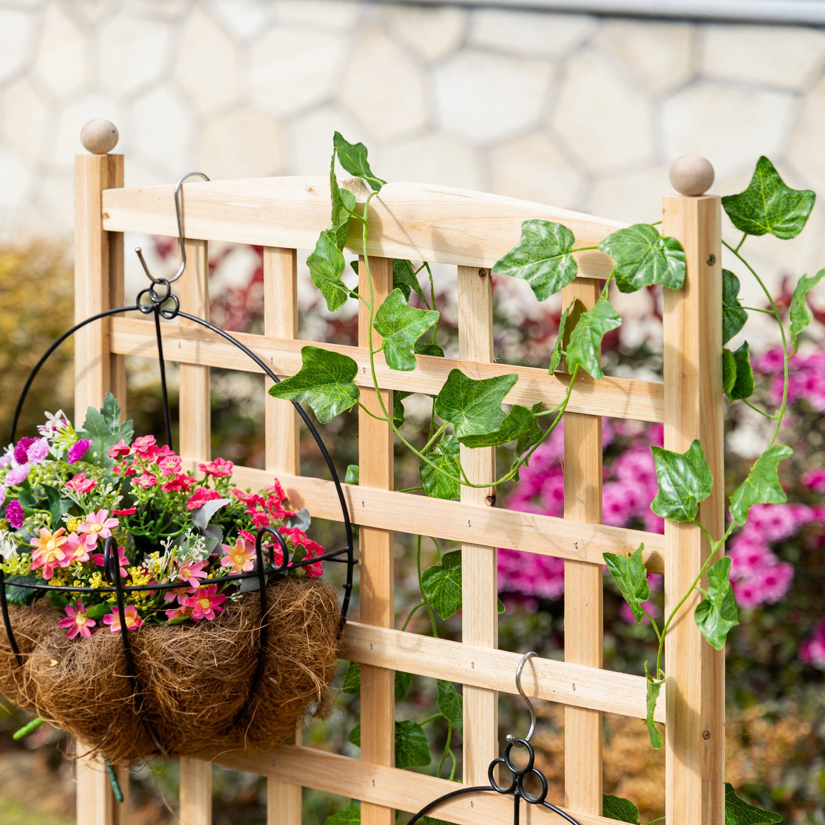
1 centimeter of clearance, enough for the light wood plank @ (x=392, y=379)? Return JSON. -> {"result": false}
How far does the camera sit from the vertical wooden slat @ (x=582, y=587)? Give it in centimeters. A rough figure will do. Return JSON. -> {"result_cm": 131}
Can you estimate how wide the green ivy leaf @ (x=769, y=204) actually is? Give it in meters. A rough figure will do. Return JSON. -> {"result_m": 0.07}
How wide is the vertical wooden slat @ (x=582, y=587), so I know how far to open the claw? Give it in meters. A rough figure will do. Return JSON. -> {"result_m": 0.03}
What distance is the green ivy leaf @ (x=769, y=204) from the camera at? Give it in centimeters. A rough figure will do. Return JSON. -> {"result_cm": 121}
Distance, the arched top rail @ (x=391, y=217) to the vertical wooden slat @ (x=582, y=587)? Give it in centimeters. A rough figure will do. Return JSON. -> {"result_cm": 36}
